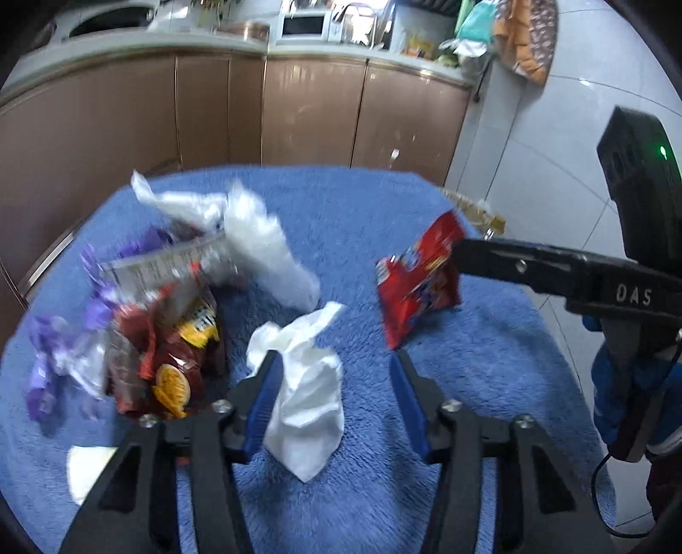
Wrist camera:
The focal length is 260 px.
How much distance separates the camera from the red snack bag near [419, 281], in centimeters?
16.1 cm from the camera.
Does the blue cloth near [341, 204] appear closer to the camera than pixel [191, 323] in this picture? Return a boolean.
False
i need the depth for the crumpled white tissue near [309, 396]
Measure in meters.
It's roughly 0.115 m from the lens.
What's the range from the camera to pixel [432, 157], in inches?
It's roughly 40.0 in from the lens.
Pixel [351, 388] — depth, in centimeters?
Around 16.5 cm.
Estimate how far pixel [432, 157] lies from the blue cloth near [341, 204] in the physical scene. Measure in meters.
The distance is about 0.923 m.
